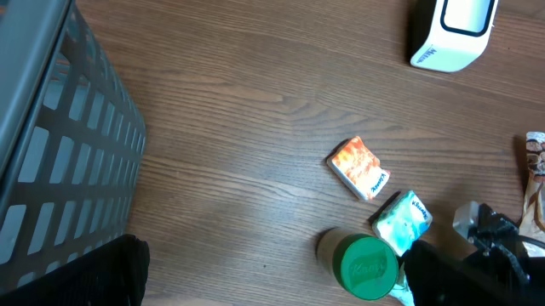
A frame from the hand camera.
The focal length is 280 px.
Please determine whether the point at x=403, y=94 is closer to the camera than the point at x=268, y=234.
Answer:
no
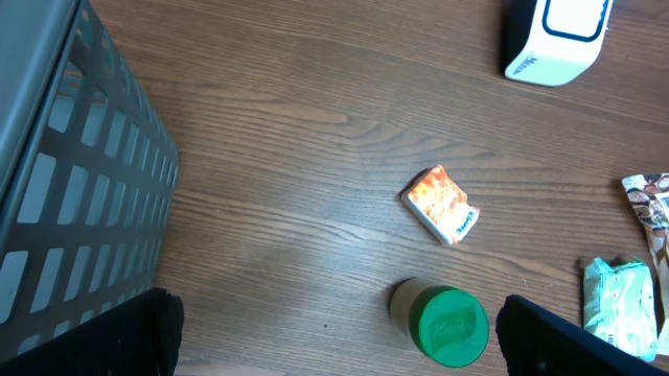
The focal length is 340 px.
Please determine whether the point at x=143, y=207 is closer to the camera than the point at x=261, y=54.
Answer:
yes
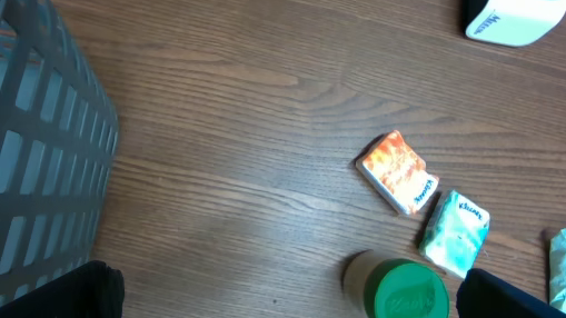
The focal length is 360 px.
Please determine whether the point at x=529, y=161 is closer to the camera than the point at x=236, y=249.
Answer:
no
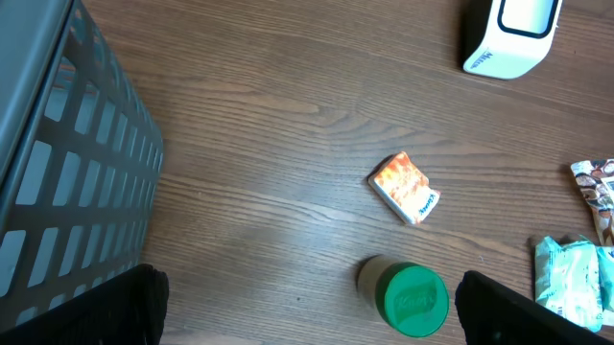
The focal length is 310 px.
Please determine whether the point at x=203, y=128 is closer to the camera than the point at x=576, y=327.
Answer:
no
